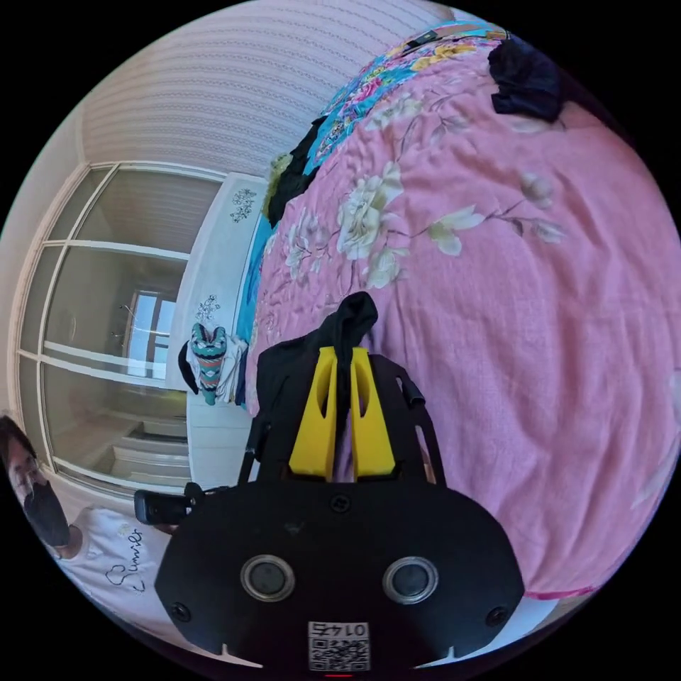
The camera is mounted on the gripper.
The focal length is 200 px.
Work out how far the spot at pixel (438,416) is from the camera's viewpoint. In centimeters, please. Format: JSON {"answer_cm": 14.1}
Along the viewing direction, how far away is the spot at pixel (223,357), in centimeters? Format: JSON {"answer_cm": 84.2}
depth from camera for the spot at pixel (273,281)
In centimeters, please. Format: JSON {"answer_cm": 63.1}
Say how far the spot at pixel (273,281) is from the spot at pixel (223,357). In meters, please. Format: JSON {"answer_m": 0.475}
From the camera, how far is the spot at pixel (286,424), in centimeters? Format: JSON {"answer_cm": 7.2}
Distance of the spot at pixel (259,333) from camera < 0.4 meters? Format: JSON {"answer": false}
